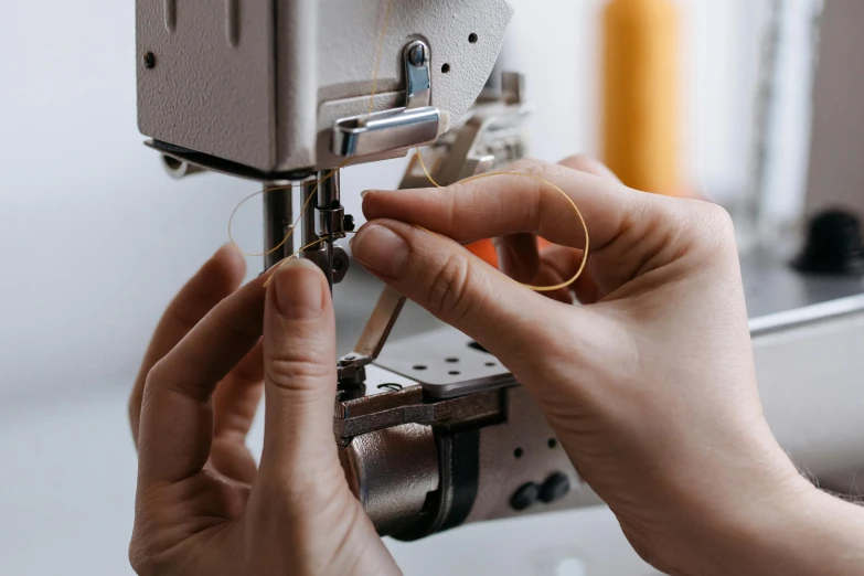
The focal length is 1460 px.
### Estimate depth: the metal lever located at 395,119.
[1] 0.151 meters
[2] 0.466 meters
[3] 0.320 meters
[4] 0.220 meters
[2] 0.466 meters

